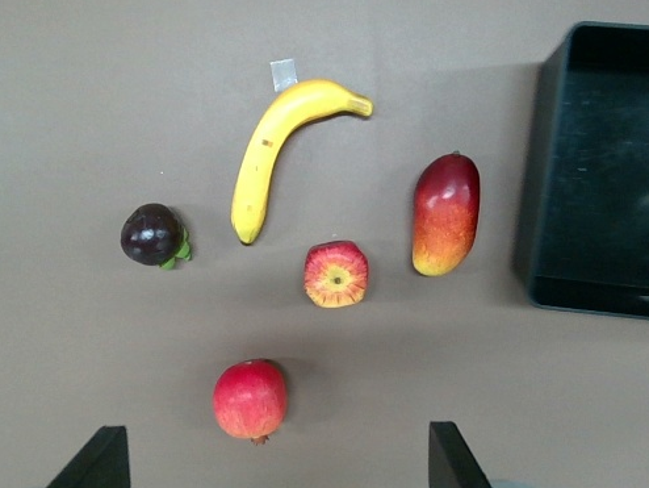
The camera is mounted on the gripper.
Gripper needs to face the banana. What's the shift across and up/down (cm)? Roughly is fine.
1 right / 17 up
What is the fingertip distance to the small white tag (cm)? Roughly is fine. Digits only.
42
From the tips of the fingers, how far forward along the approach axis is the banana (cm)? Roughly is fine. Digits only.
34
